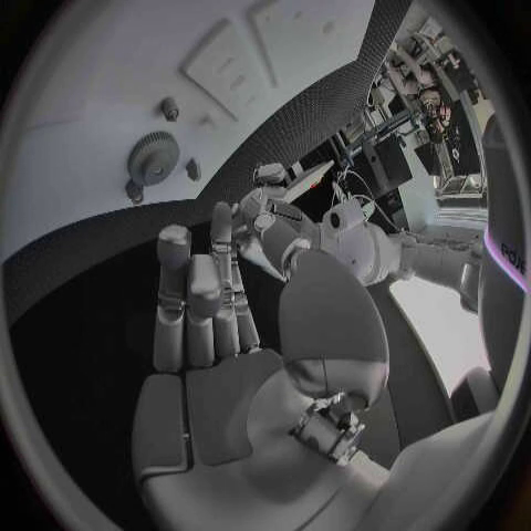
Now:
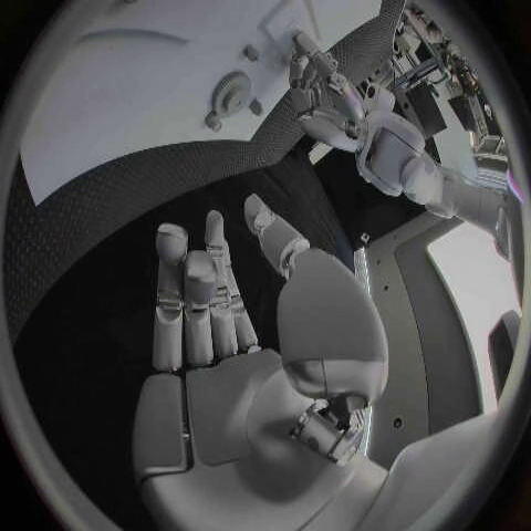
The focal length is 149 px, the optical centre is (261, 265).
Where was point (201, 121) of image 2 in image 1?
[122, 189]
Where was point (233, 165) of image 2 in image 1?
[180, 221]
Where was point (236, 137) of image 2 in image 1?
[175, 198]
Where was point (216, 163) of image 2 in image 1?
[155, 222]
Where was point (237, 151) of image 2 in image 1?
[181, 209]
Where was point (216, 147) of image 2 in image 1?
[151, 209]
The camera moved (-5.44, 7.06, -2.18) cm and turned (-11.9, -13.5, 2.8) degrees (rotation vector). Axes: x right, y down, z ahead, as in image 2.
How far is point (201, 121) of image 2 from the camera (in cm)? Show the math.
In image 1: (122, 189)
Lens distortion: too large to triangulate
Depth ≈ 16.3 cm
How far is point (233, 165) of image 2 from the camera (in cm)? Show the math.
In image 1: (180, 221)
Lens distortion: too large to triangulate
Depth ≈ 38.1 cm
